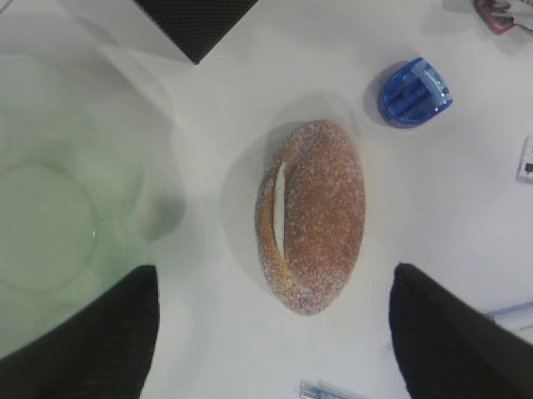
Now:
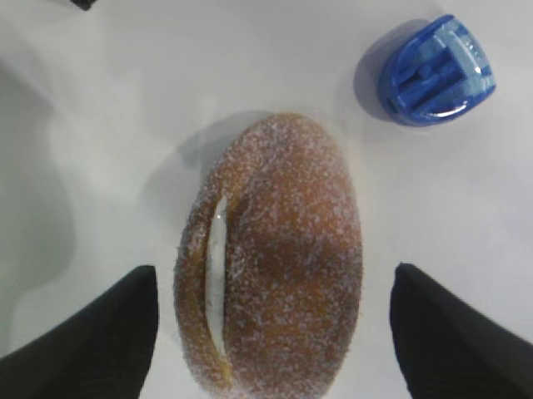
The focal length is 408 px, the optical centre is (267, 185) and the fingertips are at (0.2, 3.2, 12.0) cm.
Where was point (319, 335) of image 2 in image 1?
[338, 237]
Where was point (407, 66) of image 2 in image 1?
[394, 89]
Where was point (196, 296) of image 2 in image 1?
[269, 218]
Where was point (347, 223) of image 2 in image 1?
[354, 177]
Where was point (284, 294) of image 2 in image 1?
[318, 214]
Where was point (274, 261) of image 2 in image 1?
[312, 196]
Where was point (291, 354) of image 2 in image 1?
[322, 249]
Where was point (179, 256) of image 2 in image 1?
[258, 197]
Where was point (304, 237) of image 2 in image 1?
[329, 182]
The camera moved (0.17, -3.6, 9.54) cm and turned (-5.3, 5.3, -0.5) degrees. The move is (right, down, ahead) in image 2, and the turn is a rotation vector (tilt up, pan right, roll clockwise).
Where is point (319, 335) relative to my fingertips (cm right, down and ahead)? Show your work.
Match in image 1: (338, 237)
Lens distortion: small
With the camera's turn undone = (338, 237) rotated by (5.3, -5.3, 0.5) degrees = (299, 199)
Parallax in y = 199 − 335 = -136 px
Pixels from centre = 199 − 185 = 14 px
Depth = (focal length × move down − pixels from centre × move ahead) ÷ parallax = (408 × (-3.6) − 14 × 9.54) ÷ (-136) = (-1468.8 − 133.56) ÷ (-136) = -1602.36 ÷ (-136) = 11.8 cm
Right of the camera = (x − centre x) × depth ÷ focal length = (319 − 267) × 11.8 ÷ 408 = 1.5 cm
Down from the camera = (y − centre y) × depth ÷ focal length = (335 − 185) × 11.8 ÷ 408 = 4.3 cm
Offset = (right, down, depth) − fingertips = (1.5, 4.3, 11.8) − (0.2, 3.2, 12.0) = (1.3, 1.1, -0.2) cm
Would closing now pinch that exact spot? yes
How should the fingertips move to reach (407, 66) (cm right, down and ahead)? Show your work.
Match in image 1: (394, 89)
Lens distortion: small
With the camera's turn undone = (394, 89) rotated by (5.3, -5.3, 0.5) degrees = (357, 52)
Parallax in x = 357 − 407 = -50 px
Pixels from centre = 357 − 267 = 90 px
Depth = (focal length × move right − pixels from centre × move ahead) ÷ parallax = (408 × 0.17 − 90 × 9.54) ÷ (-50) = (69.36 − 858.6) ÷ (-50) = -789.24 ÷ (-50) = 15.8 cm
Right of the camera = (x − centre x) × depth ÷ focal length = (407 − 267) × 15.8 ÷ 408 = 5.4 cm
Down from the camera = (y − centre y) × depth ÷ focal length = (66 − 185) × 15.8 ÷ 408 = -4.6 cm
Offset = (right, down, depth) − fingertips = (5.4, -4.6, 15.8) − (0.2, 3.2, 12.0) = (5.2, -7.8, 3.8) cm
Would closing now pinch that exact spot? no
